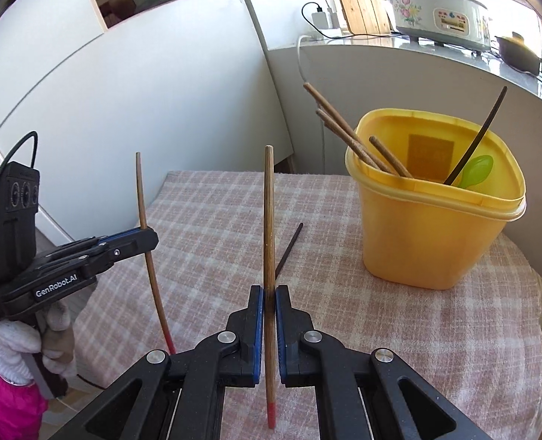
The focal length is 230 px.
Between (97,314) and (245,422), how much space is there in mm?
293

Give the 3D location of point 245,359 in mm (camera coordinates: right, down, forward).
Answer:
(-8, 46, 66)

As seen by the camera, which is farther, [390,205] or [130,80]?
[130,80]

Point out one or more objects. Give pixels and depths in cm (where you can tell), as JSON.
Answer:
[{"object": "dark chopstick", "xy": [289, 249], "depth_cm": 27.0}, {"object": "green spoon", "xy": [474, 171]}, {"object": "yellow tub", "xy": [434, 238], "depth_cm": 13.1}]

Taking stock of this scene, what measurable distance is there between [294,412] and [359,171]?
0.201 meters

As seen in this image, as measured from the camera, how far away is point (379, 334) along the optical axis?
17.6 cm

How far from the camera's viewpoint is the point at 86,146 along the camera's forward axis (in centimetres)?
32.7

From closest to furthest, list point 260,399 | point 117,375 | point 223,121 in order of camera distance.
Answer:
point 260,399
point 117,375
point 223,121

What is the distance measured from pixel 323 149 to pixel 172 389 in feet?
1.796

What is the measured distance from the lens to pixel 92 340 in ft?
0.789

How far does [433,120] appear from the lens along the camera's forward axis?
0.158 metres

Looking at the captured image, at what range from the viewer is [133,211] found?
1.499 ft

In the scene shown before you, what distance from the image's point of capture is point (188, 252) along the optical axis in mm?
315

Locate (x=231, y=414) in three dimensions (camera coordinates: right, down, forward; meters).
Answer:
(-0.038, 0.182, 0.156)

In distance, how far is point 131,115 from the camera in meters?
0.359

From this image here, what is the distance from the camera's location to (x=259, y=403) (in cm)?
16.0

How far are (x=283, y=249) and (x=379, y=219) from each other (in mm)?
145

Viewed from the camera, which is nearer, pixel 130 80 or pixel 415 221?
pixel 415 221
